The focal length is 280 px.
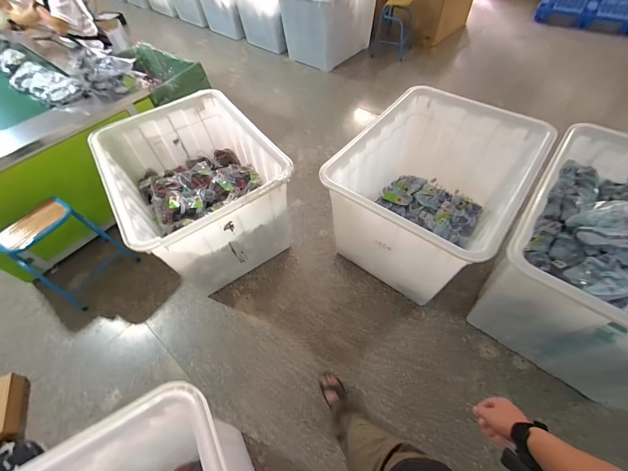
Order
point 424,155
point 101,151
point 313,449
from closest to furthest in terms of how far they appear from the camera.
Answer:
point 313,449, point 101,151, point 424,155

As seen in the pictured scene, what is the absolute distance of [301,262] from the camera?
1.752 metres

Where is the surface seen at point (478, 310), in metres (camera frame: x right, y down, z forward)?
(0.838, 0.384, 1.437)

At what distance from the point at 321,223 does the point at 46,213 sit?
1.496 m

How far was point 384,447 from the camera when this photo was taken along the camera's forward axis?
2.097 ft

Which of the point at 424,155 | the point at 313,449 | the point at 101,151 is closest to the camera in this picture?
the point at 313,449

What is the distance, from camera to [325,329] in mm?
1519

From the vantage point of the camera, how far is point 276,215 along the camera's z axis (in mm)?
1450

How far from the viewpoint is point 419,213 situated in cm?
177.9

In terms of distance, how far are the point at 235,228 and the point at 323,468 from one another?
1102 mm

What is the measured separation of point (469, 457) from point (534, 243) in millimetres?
997

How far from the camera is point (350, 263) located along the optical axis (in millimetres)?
1733

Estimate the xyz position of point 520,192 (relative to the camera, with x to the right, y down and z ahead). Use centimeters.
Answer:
(78.7, -16.3, 107.3)

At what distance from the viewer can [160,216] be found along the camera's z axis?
1.530 metres

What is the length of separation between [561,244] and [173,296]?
1.930 metres

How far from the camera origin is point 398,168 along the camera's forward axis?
1920 mm

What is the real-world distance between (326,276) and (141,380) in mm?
1088

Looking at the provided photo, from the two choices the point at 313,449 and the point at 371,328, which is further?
the point at 371,328

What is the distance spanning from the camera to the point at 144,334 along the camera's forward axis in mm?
1531

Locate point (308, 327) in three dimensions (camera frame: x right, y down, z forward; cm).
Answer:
(-2.8, 49.1, 151.3)

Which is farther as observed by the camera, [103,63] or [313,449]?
[103,63]

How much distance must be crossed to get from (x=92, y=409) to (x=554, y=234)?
7.324 ft

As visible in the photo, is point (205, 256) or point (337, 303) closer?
point (205, 256)
